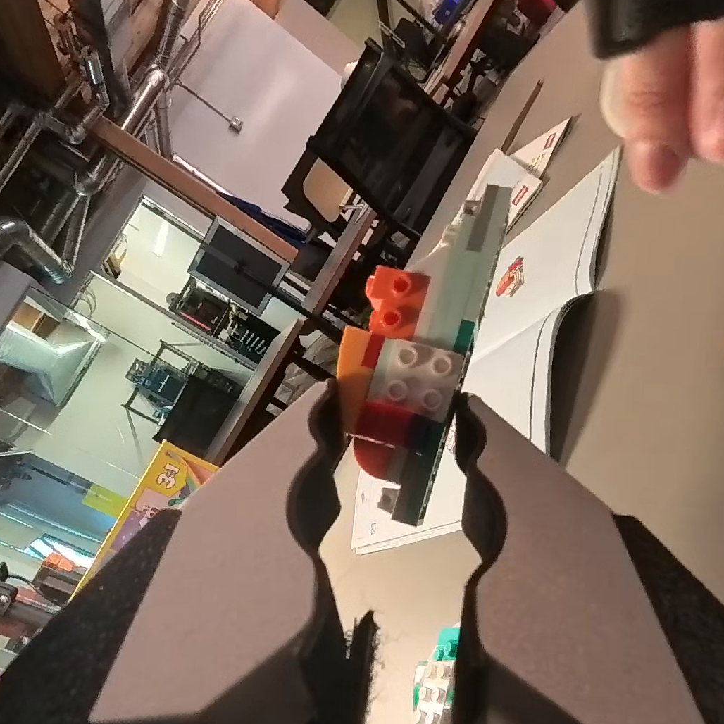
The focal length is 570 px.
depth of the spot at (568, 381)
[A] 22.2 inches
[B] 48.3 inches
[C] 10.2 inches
[C]

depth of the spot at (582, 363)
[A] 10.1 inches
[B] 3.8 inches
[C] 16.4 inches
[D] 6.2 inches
[A]

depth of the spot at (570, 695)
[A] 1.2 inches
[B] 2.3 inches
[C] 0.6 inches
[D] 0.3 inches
[B]

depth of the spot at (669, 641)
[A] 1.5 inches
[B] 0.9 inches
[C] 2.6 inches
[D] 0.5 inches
[C]

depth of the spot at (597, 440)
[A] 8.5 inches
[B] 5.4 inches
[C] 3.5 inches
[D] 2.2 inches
[A]

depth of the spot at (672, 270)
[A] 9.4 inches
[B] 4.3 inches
[A]

